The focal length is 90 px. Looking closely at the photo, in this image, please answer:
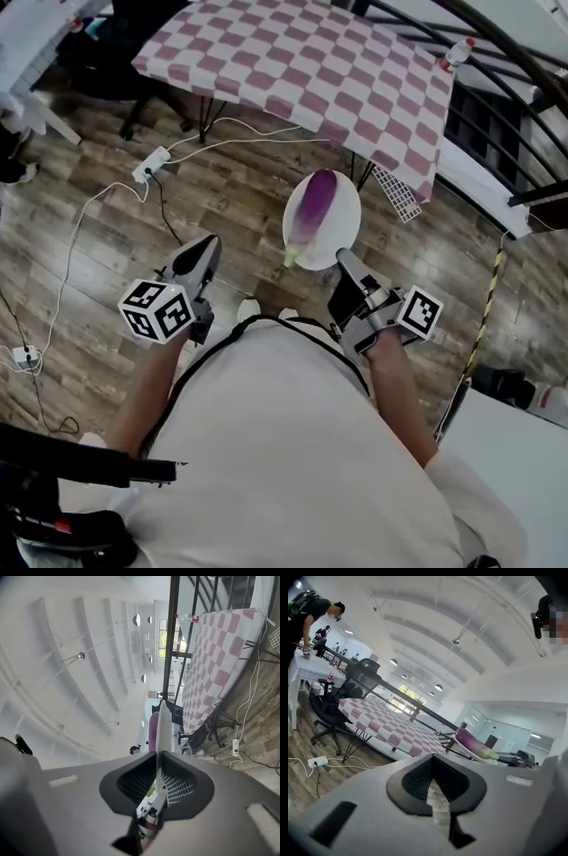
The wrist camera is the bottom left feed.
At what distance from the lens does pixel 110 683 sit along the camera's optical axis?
14.419ft

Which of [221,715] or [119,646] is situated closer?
[221,715]

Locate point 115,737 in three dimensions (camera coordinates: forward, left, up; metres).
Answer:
(4.614, 1.229, -1.091)

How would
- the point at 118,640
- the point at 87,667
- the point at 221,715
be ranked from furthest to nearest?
the point at 118,640, the point at 87,667, the point at 221,715

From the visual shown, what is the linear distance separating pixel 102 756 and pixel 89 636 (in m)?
4.876

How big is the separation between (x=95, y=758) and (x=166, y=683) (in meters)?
3.995

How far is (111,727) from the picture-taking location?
4904 millimetres

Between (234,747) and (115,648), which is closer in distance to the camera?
(234,747)

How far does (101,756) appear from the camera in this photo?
158.89 inches

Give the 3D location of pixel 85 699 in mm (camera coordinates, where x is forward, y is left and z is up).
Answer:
(3116, 1971, 571)

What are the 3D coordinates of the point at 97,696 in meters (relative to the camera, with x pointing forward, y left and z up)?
(3.951, 1.884, 0.826)

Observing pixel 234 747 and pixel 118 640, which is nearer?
pixel 234 747

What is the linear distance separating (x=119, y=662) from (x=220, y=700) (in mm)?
4896

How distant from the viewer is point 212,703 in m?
0.497

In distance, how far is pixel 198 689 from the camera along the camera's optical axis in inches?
24.20

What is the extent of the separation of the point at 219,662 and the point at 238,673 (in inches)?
37.77

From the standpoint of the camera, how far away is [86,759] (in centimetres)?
317.7

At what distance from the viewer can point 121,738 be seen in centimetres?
458.3

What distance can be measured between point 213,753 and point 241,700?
3.786ft

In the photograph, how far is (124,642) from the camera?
4.280 m

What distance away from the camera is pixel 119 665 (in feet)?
15.125

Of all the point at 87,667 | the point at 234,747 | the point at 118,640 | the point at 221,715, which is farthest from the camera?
the point at 118,640

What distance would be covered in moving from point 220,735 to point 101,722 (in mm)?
4472
